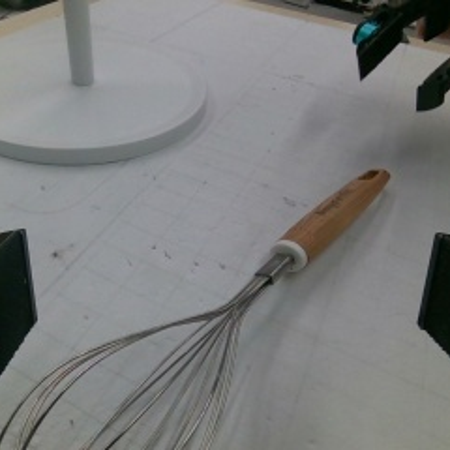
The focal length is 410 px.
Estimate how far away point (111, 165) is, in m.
0.28
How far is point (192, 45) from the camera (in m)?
0.45
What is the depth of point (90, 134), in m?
0.28
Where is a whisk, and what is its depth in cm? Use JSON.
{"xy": [167, 417], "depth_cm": 15.9}
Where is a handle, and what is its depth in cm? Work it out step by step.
Position in the image: (314, 231)
Opposite edges: (323, 202), (345, 228)
Apparent size = sqrt((345 - 323)^2 + (228 - 202)^2) = 34 px
Physical size: about 1.9 cm
Distance from the camera = focal length * physical size / apparent size = 410 * 1.9 / 34 = 22.9 cm
